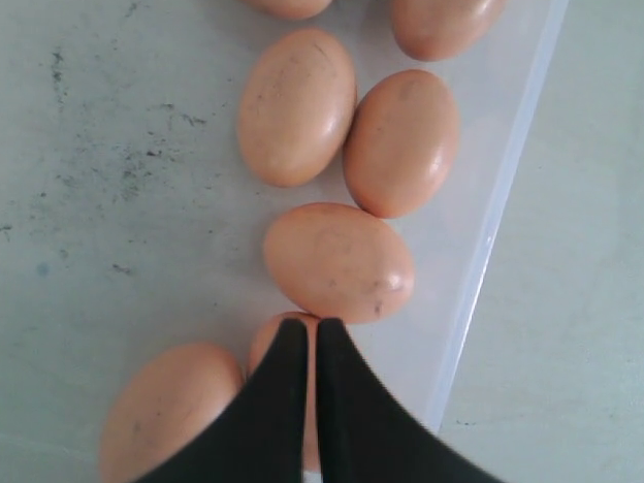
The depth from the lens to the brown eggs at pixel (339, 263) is 17.6 centimeters.
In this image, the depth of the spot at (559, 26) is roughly 23.6 centimeters.
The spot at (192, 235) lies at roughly 20.3 centimeters from the camera.
